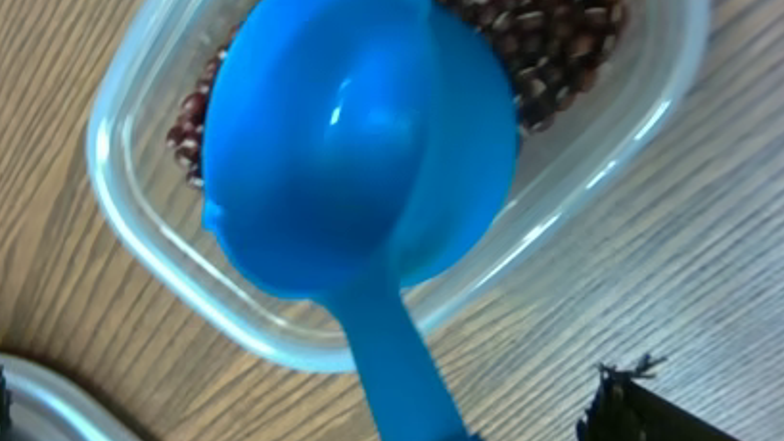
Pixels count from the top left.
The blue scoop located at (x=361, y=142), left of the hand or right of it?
Right
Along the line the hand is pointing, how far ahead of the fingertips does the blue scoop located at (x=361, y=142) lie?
Roughly 0.099 m
